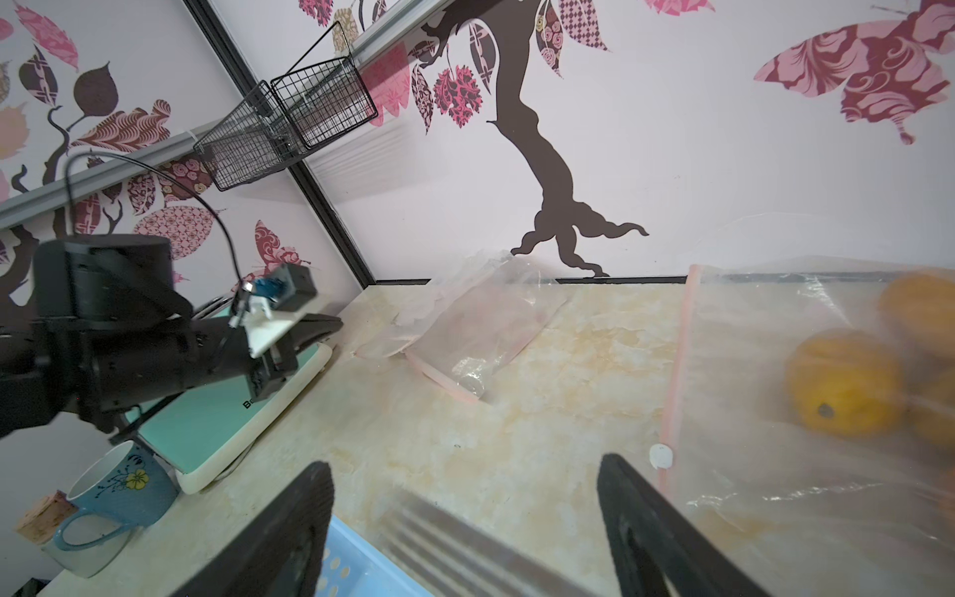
How far to the left or right of where the gripper is pointing is the blue basket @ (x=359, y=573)? Give it in cm. Reply in plain English.
About 9.8 centimetres left.

The blue basket: how far above or below the gripper axis, as the wrist camera sees it? Give it in cm. Reply in plain English.
A correction of 26.8 centimetres down.

how far in front of the tool tip is the blue basket, along the approach
Give it in cm. Reply in plain English.
Something like 10.2 centimetres.

